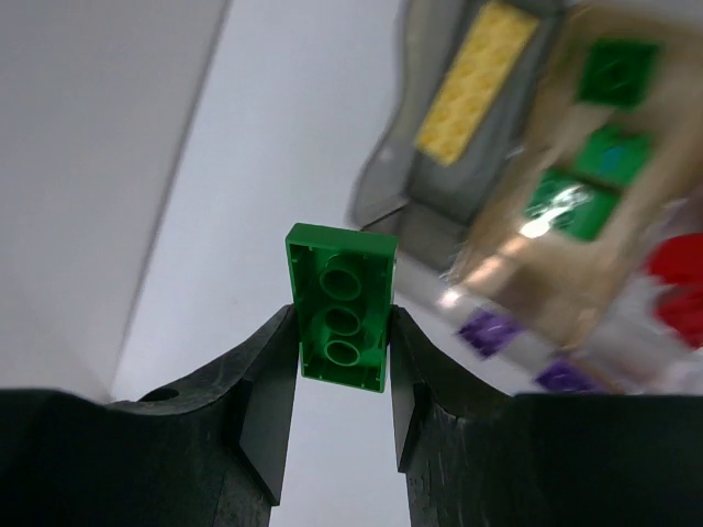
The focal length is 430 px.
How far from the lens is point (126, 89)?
0.368m

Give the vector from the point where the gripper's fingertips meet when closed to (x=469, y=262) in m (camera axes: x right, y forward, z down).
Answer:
(0.080, 0.145, -0.017)

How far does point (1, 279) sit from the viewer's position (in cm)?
42.9

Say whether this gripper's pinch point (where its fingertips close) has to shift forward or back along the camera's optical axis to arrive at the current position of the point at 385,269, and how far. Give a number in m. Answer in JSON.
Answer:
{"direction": "back", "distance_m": 0.024}

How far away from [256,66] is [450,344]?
0.973 ft

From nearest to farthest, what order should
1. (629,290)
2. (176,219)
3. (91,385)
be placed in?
(629,290)
(176,219)
(91,385)

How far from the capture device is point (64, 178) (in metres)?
0.391

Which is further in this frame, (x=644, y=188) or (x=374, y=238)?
(x=644, y=188)

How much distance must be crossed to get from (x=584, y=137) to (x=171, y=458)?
276 mm

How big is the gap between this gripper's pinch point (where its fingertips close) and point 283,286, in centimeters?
32.3

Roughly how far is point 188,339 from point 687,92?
618 mm

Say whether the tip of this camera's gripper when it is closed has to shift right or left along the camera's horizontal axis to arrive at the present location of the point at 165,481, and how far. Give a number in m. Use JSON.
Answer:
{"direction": "left", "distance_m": 0.019}

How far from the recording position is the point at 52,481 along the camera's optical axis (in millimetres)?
36

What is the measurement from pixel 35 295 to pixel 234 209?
25.7cm

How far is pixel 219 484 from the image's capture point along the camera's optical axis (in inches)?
2.59

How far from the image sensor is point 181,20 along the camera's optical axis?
357 millimetres

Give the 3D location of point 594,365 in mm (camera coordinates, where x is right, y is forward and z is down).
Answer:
(164, 300, 74)

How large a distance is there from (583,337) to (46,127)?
432mm

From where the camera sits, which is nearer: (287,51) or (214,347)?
(287,51)

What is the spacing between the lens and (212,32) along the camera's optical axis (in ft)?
1.278

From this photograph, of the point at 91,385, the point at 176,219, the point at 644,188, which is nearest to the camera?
the point at 644,188

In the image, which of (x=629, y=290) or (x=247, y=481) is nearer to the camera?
(x=247, y=481)

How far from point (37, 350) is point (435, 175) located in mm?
591

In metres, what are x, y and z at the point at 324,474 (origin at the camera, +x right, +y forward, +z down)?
(-0.047, 0.546, 0.274)

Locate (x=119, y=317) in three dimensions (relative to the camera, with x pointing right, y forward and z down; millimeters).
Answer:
(-388, 685, 92)

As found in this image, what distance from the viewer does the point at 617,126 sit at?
0.245 m

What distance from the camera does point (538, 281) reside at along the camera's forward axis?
304mm
